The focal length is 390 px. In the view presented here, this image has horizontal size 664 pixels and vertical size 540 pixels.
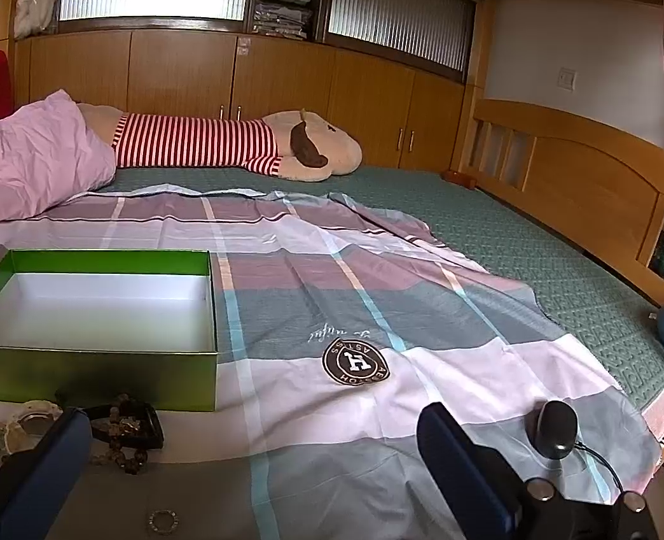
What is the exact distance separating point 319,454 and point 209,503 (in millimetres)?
108

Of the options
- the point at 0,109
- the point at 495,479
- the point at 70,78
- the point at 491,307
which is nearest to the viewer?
the point at 495,479

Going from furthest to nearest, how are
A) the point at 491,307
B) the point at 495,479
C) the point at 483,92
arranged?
1. the point at 483,92
2. the point at 491,307
3. the point at 495,479

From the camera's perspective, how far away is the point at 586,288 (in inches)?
34.60

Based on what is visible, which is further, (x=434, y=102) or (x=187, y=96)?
(x=434, y=102)

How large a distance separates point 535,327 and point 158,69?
1.365m

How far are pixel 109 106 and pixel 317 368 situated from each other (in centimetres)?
113.3

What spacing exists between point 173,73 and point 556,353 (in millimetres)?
1392

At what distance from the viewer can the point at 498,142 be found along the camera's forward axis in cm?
156.3

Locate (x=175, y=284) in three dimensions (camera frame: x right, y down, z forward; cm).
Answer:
(-20.1, 1.8, 47.7)

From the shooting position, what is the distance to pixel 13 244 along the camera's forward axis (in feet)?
1.718

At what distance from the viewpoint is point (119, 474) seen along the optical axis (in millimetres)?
247

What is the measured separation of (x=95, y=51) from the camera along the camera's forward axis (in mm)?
1038

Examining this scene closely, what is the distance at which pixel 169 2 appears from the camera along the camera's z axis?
3.700ft

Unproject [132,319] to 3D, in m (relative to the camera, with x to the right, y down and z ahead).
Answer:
(-0.240, 0.059, 0.428)

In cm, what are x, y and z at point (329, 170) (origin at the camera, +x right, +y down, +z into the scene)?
(-0.1, -30.8, 119.5)

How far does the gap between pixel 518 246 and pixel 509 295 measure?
1.536 feet

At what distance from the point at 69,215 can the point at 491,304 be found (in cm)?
82.9

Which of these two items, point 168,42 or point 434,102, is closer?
point 168,42

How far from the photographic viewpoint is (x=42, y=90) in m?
1.010

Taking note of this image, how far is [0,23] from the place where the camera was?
2.540ft

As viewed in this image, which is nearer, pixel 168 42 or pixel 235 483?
pixel 235 483

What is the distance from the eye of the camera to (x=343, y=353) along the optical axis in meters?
0.460
